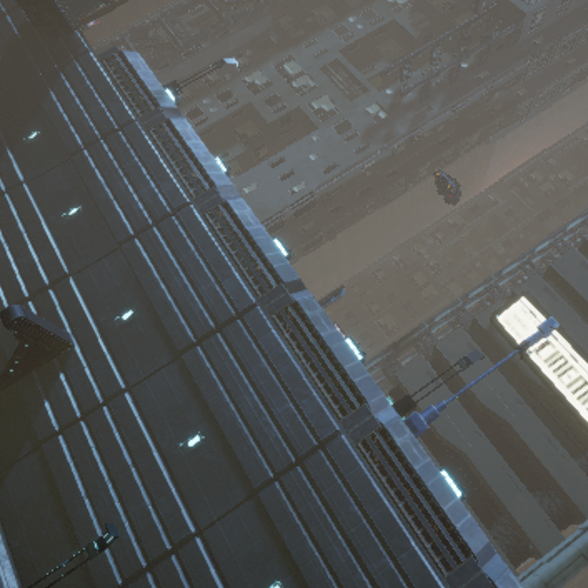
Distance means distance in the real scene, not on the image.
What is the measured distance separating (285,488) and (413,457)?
4.69 metres

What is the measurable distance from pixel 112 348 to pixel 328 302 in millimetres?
17057

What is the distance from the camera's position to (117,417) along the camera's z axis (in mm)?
20766

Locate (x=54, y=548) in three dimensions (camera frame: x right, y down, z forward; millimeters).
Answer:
(-8316, 8832, 19552)

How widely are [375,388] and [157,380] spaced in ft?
27.9

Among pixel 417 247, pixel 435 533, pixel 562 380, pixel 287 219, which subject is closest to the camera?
pixel 435 533

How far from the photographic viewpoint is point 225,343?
21.4 metres

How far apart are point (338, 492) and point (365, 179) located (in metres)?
33.0

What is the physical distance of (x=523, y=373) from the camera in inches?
1192

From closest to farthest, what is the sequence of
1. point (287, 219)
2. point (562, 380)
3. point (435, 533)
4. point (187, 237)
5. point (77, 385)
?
point (435, 533), point (77, 385), point (187, 237), point (562, 380), point (287, 219)

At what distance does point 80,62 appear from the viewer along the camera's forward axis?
28.4 metres

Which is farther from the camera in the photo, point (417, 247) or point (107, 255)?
point (417, 247)

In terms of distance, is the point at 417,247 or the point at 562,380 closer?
the point at 562,380

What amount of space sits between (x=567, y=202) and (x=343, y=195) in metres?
34.0

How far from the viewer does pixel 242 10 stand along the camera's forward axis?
4469 centimetres

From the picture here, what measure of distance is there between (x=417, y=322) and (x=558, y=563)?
41357mm

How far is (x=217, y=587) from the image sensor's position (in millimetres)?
18100

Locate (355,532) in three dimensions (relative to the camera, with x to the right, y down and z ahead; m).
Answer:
(2.09, 7.86, 18.04)

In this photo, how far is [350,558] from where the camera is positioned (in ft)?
58.3

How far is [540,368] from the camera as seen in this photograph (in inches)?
1171

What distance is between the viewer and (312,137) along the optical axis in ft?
137

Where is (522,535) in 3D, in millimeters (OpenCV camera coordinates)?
(12173, 12764, 28387)

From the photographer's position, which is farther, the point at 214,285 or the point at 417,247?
the point at 417,247
